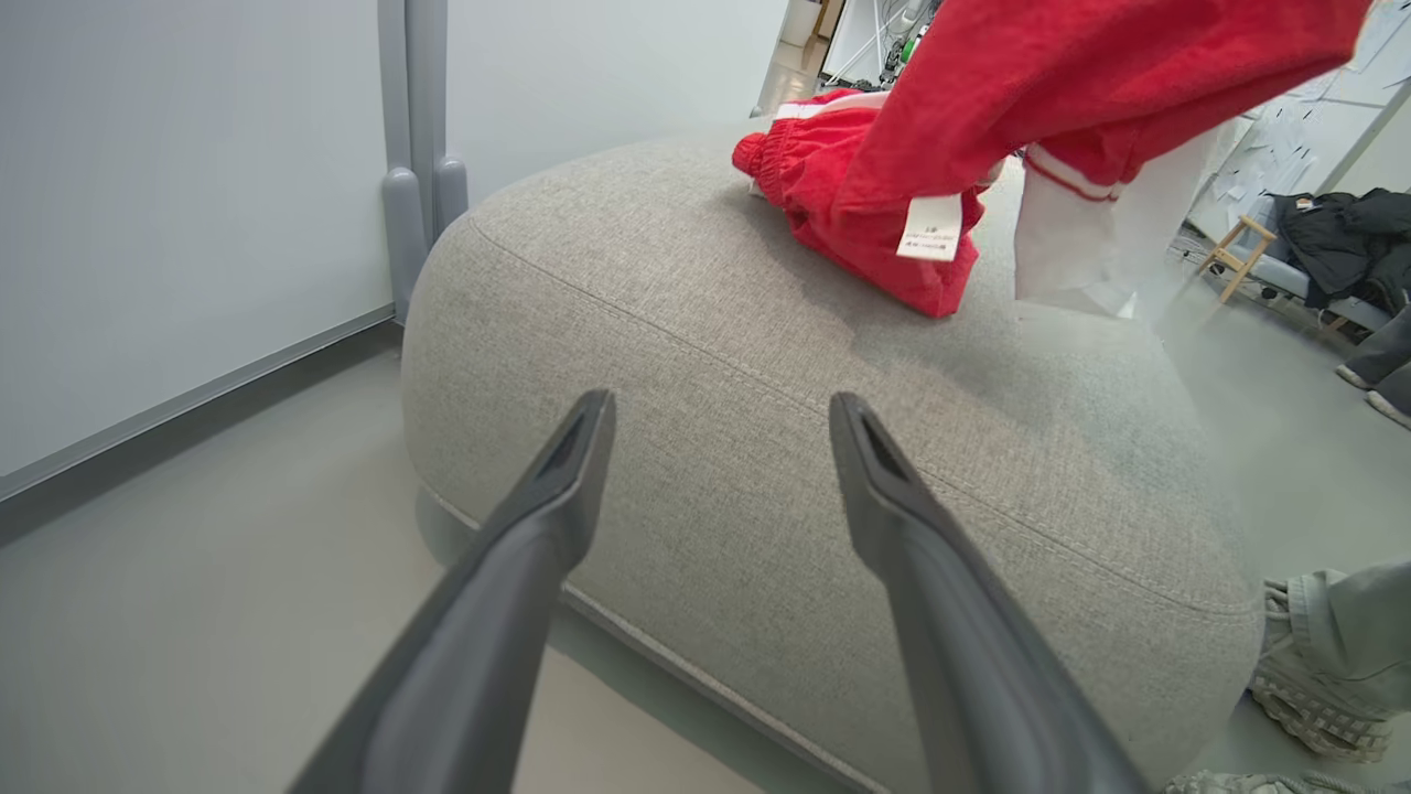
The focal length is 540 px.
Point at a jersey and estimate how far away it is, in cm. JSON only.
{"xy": [1081, 76], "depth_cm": 20.7}
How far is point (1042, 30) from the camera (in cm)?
20.1
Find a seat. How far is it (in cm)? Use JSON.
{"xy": [773, 440], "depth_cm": 27.3}
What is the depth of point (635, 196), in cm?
35.9
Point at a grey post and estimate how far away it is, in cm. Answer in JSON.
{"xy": [413, 167], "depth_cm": 57.3}
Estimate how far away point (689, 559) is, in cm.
30.7
